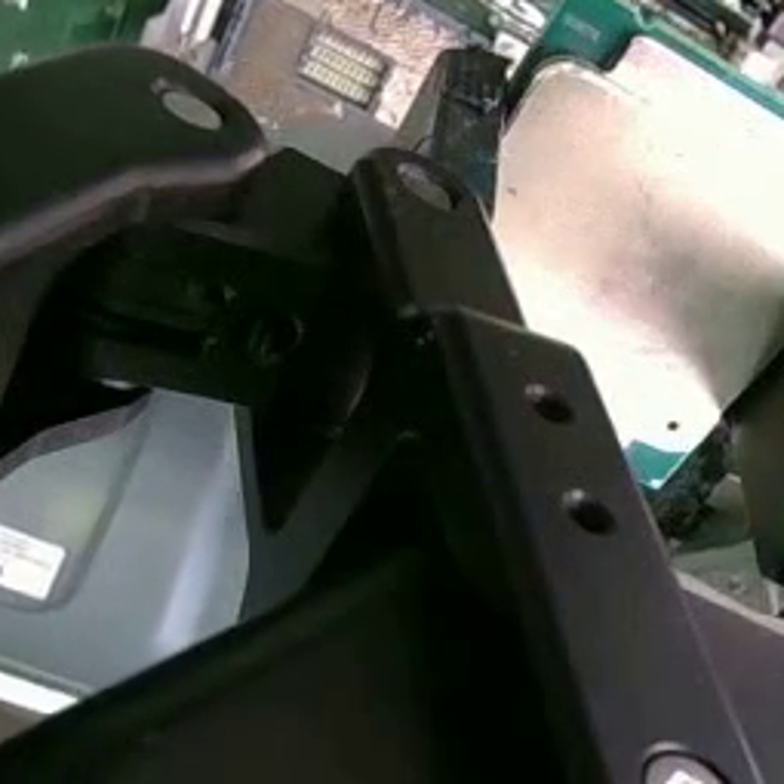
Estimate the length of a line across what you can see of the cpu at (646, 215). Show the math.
Physical size ≈ 4.5 cm
Endpoints: (514, 97), (782, 337)
Apparent size = √((782 - 514)² + (337 - 97)²) = 360 px
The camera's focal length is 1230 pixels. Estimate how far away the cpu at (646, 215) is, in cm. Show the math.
Depth = focal length · physical size / apparent size = 1230 · 4.5 / 360 = 15.4 cm
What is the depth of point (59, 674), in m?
0.25
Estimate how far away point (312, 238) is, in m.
0.11
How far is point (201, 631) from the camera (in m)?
0.28
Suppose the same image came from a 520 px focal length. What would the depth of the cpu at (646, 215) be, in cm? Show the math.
Depth = focal length · physical size / apparent size = 520 · 4.5 / 360 = 6.5 cm
